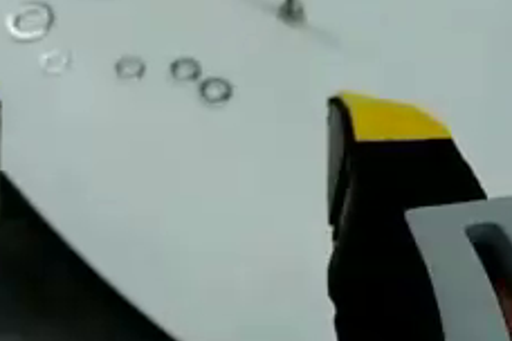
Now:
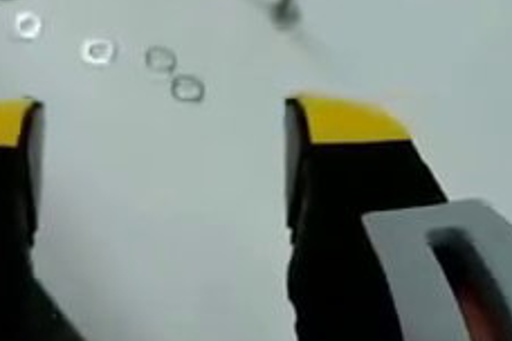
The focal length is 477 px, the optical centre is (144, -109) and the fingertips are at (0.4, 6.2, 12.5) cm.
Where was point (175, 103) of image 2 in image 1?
[204, 108]
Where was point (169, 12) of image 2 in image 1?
[185, 28]
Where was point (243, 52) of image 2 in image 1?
[261, 51]
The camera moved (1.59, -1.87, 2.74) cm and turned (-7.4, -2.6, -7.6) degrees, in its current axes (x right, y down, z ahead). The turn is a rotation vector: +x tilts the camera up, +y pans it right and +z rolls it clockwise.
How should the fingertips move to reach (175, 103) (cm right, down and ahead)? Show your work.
Match in image 1: (204, 108)
Lens distortion: large, but it has little effect on this depth
Corrected for the turn = (204, 108) rotated by (7.4, 2.6, 7.6) degrees = (199, 45)
Parallax in y = 45 - 103 = -58 px
Pixels from centre = 45 - (-109) = 154 px
Depth = (focal length * move down - pixels from centre * move ahead) / parallax = (477 * (-1.87) - 154 * 2.74) / (-58) = (-891.99 - 421.96) / (-58) = -1313.95 / (-58) = 22.7 cm
Right of the camera ~ 1.6 cm
Down from the camera ~ 10.8 cm
From the fingertips = (right, down, depth) - fingertips = (1.6, 10.8, 22.7) - (0.4, 6.2, 12.5) = (1.2, 4.6, 10.2) cm
Between the fingers? no
